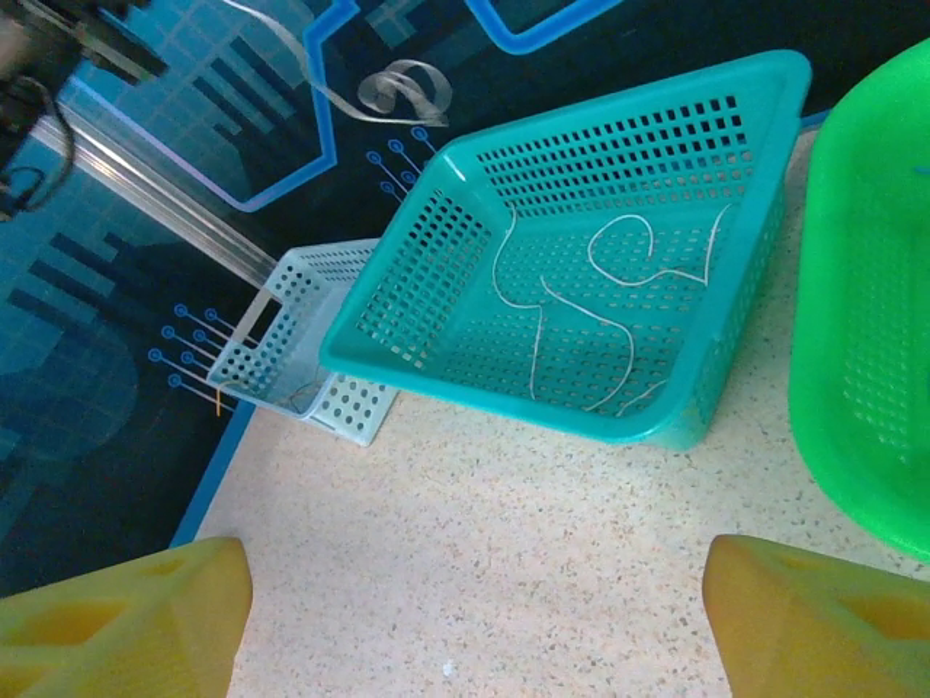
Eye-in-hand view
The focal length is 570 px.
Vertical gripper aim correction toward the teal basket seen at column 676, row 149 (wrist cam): Up
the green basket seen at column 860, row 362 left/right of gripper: Right
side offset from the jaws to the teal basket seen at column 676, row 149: 0.152 metres to the right
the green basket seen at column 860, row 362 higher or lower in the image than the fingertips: Higher
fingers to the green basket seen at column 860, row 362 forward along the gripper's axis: 0.156 metres
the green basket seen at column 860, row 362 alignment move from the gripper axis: 0.173 metres to the right, then 0.042 metres down
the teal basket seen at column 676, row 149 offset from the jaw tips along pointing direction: 0.376 metres
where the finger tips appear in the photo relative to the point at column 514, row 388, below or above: Below
